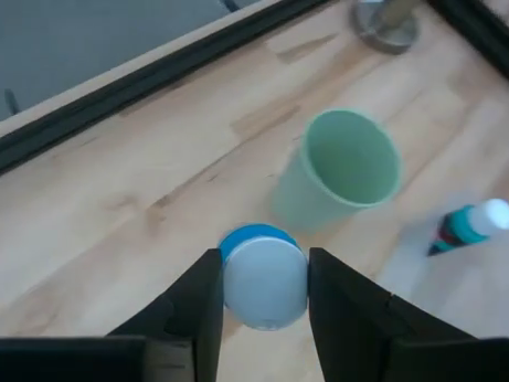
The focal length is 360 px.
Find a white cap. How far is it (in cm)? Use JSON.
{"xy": [492, 214], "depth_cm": 28.5}
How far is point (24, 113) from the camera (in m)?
0.316
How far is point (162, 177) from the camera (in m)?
0.336
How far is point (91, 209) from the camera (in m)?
0.309
